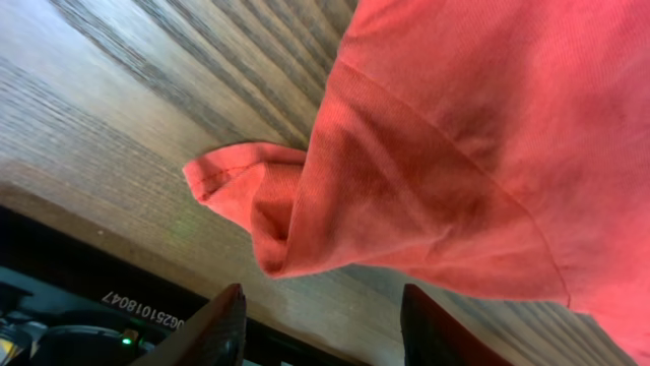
Is the spot at pixel x=416, y=55 located more distant from the camera compared to the spot at pixel x=154, y=327? True or false?

False.

From the camera, how far is the spot at pixel x=393, y=23? Round it. Answer in a sentence.

The range from the camera to the spot at pixel x=393, y=23 is 10 centimetres.

dist the spot at pixel x=636, y=282 to the spot at pixel x=248, y=116? Round it. Answer in a sentence.

The vector from the spot at pixel x=636, y=282 to the spot at pixel x=248, y=116 has a length of 21 centimetres.

